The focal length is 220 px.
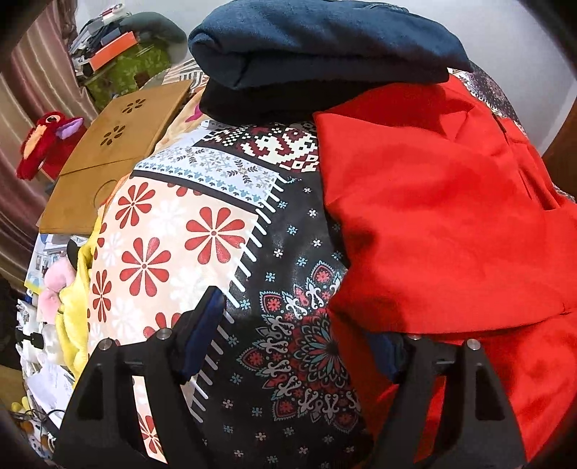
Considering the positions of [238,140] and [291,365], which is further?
[238,140]

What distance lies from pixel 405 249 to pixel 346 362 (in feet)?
0.22

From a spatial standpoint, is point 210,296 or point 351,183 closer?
point 210,296

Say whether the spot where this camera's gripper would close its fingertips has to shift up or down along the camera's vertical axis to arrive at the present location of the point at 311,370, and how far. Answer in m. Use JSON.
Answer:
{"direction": "down", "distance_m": 0.043}

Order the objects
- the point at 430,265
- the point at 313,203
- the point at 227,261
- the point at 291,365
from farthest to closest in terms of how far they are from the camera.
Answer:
1. the point at 313,203
2. the point at 227,261
3. the point at 291,365
4. the point at 430,265

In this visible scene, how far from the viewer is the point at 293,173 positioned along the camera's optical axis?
0.587 feet

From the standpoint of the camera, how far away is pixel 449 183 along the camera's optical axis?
0.12 metres

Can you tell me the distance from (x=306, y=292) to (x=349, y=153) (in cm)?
10.3

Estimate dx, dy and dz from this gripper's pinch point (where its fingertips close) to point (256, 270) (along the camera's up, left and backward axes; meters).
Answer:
(0.012, 0.020, -0.004)

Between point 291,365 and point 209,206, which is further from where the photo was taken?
point 209,206

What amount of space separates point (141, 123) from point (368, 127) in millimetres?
508

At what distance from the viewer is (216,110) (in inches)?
7.68

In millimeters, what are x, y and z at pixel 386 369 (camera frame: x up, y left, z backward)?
(-51, -36, -65)

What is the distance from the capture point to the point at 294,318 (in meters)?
0.12

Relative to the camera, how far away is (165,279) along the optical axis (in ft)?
0.40

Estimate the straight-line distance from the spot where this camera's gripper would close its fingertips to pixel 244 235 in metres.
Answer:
0.04

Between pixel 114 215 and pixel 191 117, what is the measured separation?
28.5 cm

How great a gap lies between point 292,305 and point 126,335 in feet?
0.37

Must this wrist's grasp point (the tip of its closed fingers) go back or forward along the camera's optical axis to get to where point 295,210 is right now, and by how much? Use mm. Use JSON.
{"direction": "forward", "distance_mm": 28}

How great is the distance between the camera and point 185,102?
48.5 centimetres

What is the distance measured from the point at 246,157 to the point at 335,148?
7.3 cm

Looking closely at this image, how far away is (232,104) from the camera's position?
0.612 feet

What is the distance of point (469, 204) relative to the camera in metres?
0.12

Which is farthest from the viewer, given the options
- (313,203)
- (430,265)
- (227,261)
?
(313,203)

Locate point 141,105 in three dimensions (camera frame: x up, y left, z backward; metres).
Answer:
(0.353, 0.409, -0.437)

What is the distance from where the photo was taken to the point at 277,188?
16.8 cm

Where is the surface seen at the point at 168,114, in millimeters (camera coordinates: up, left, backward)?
(280, 285, -411)
